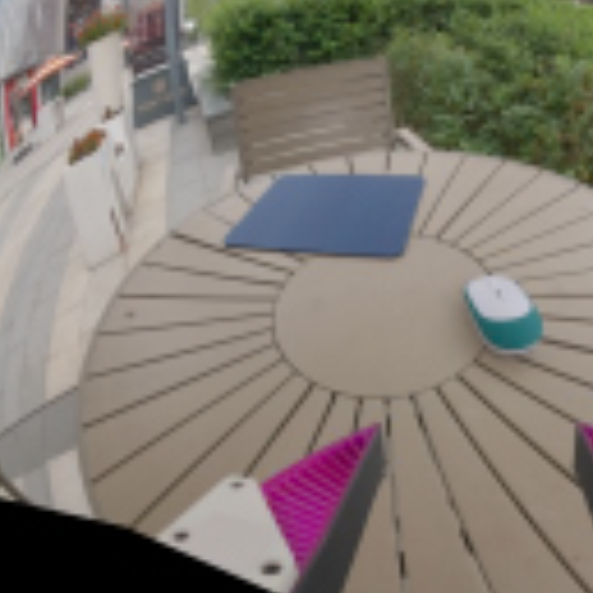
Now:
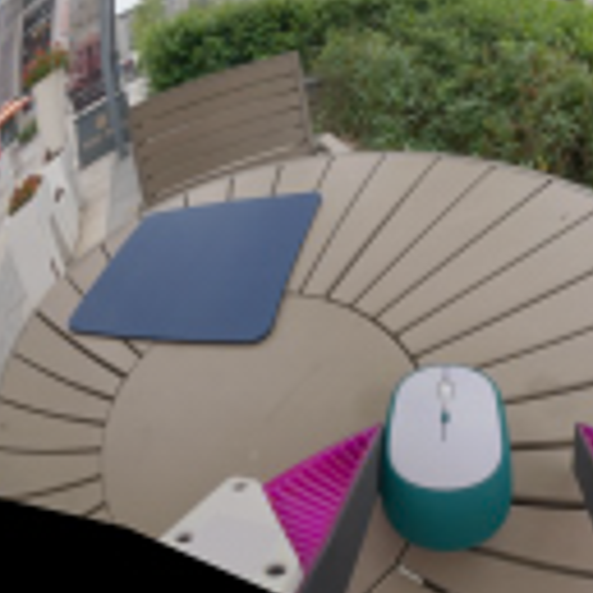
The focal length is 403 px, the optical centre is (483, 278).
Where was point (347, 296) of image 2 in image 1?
[450, 239]
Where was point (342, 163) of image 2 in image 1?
[435, 158]
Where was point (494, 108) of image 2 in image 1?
[545, 117]
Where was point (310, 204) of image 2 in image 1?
[417, 183]
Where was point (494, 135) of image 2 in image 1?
[543, 142]
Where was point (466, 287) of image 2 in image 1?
[521, 242]
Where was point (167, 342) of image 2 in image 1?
[325, 254]
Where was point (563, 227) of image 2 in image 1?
[583, 216]
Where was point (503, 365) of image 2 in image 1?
[538, 281]
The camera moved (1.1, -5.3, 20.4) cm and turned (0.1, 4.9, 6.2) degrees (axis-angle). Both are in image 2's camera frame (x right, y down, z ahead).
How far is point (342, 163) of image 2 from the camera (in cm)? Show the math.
Same point in image 1: (435, 158)
Lens distortion: too large to triangulate
Depth ~ 46.1 cm
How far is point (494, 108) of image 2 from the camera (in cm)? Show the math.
Same point in image 1: (545, 117)
Lens distortion: too large to triangulate
Depth ~ 181.9 cm
